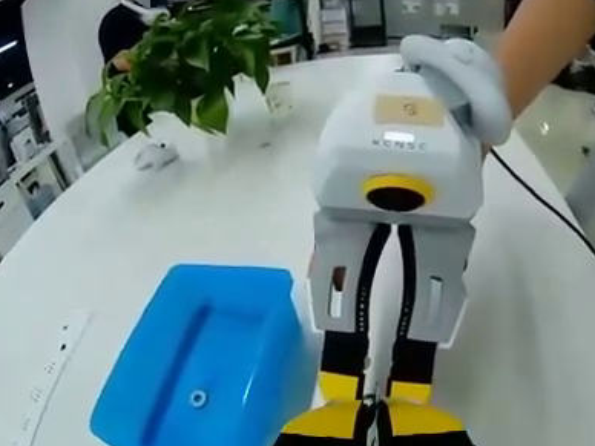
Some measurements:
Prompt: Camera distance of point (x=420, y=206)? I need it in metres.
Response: 0.120

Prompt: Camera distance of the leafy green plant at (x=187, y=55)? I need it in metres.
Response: 0.435

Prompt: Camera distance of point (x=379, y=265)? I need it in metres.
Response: 0.297

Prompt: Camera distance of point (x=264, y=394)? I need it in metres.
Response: 0.190

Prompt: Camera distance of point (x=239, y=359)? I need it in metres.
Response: 0.243

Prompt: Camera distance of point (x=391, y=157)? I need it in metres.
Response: 0.107

